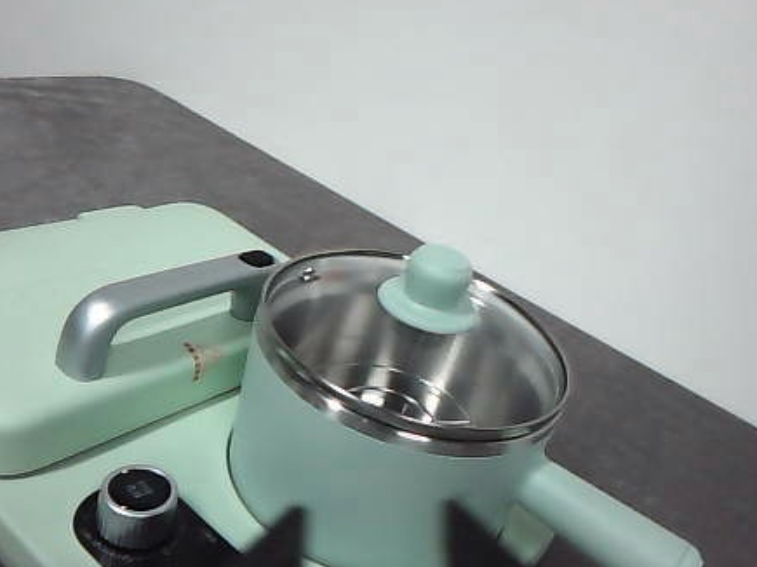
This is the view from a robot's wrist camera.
Question: For the sentence 'the knob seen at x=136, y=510 is ___ than the lid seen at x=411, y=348', which word would give a wrong statement, smaller or bigger?
A. bigger
B. smaller
Answer: A. bigger

Question: Suppose I rotate this shot 90° counterclockwise to make it portrait. Will the lid sit lower or higher in the frame than the knob?
A. lower
B. higher
Answer: B. higher

Question: If a card slides sideways across the lens and the lid is still visible after the knob is hidden, which side did the card come from, right or left?
A. right
B. left
Answer: B. left

Question: For the sentence 'the lid is ___ than the knob', which word would give a correct statement, bigger or smaller?
A. bigger
B. smaller
Answer: A. bigger

